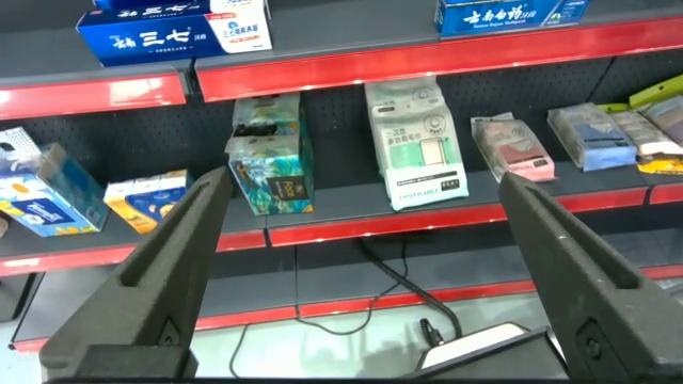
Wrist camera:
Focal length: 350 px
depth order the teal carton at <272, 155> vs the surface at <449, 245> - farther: The surface at <449, 245>.
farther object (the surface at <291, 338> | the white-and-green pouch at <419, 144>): The surface at <291, 338>.
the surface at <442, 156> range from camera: 76.3 cm.
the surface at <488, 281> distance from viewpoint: 106.9 cm.
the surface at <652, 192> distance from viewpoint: 79.5 cm.
